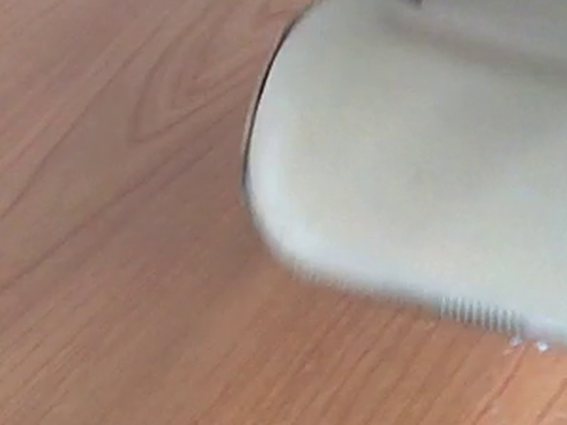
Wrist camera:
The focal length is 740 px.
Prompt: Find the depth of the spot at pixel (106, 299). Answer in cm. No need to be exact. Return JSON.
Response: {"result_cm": 26}

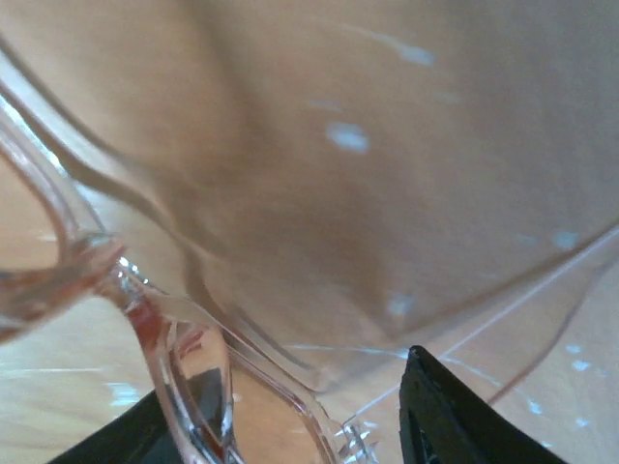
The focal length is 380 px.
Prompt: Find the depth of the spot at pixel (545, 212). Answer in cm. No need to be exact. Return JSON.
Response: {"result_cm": 9}

